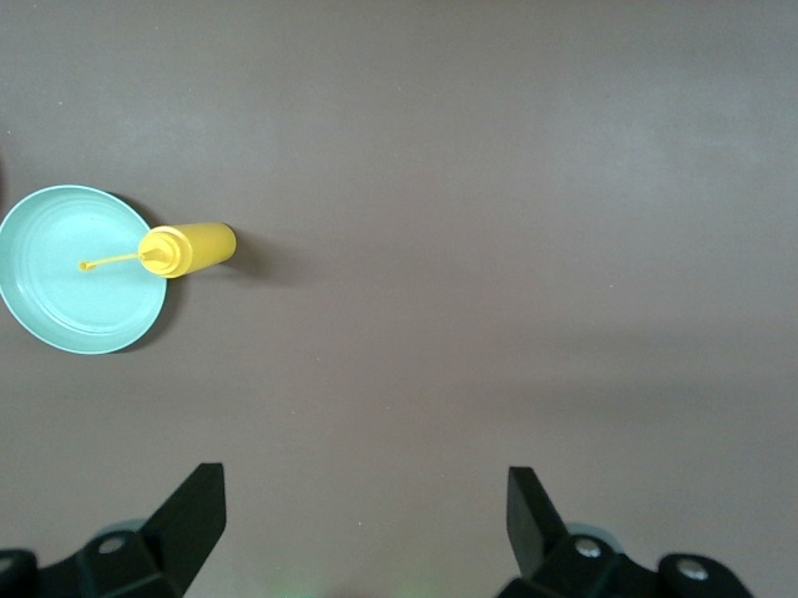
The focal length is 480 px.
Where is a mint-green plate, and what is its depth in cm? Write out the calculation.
Position in the image: (92, 312)
Edges: (83, 187), (83, 353)
Span in pixels = 353 - 187 = 166 px
Physical span ~ 19.7 cm
Depth = focal length * physical span / span in pixels = 480 * 19.7 / 166 = 57.0 cm
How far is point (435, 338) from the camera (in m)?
0.59
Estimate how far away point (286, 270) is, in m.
0.58
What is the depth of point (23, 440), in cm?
62.4
